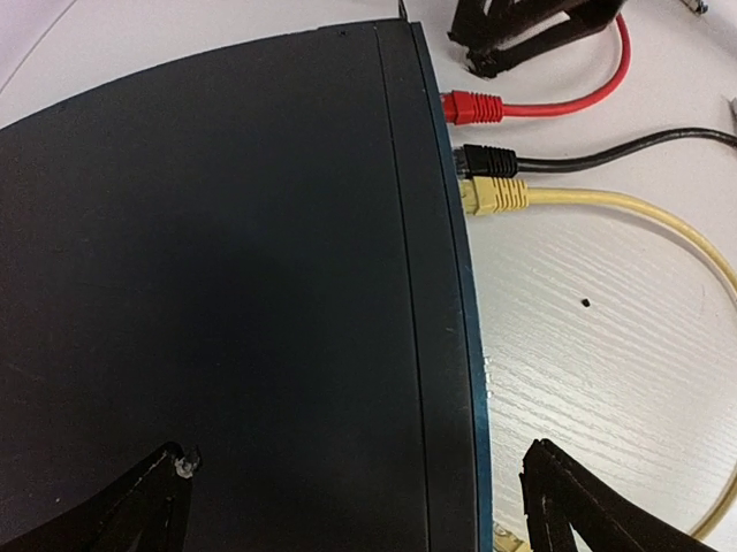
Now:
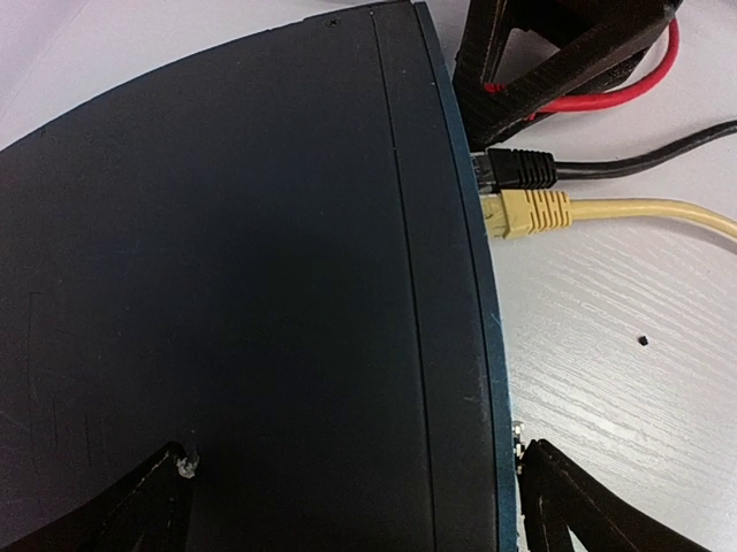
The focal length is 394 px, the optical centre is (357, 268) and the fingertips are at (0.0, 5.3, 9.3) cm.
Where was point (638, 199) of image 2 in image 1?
[585, 190]
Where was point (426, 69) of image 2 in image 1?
[419, 80]
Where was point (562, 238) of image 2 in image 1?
[520, 217]
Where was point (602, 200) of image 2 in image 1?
[554, 189]
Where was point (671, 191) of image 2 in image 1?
[613, 185]
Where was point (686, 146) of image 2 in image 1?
[629, 149]
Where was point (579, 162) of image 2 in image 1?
[536, 159]
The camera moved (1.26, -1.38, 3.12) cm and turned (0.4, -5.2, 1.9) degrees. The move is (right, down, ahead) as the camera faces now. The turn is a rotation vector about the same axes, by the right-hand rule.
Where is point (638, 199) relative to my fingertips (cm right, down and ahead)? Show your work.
In image 1: (585, 190)
Lens distortion: too large to triangulate
Depth by eye: about 12.2 cm
Right of the camera: about 10.7 cm
Down from the camera: about -2.6 cm
Offset = (right, down, depth) - fingertips = (10.7, -2.6, 12.2) - (0.0, 5.3, 9.3) = (10.7, -7.9, 2.9) cm
If I closed now, would that point be between the fingertips? no
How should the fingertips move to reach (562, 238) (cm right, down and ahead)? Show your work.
In image 1: (520, 217)
Lens distortion: too large to triangulate
Depth by eye: about 13.5 cm
Right of the camera: about 7.8 cm
Down from the camera: about -1.1 cm
Offset = (right, down, depth) - fingertips = (7.8, -1.1, 13.5) - (0.0, 5.3, 9.3) = (7.8, -6.4, 4.2) cm
If I closed now, would that point be between the fingertips? no
